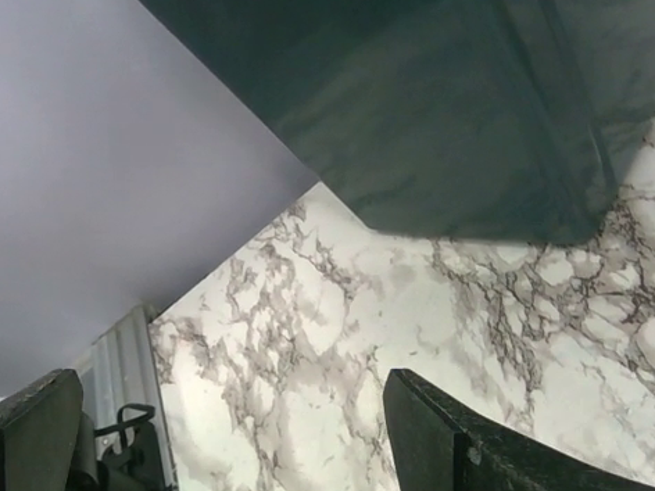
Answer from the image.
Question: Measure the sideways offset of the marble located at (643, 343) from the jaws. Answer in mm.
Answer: 243 millimetres right

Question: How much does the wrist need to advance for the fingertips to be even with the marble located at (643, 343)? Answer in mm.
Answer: 130 millimetres

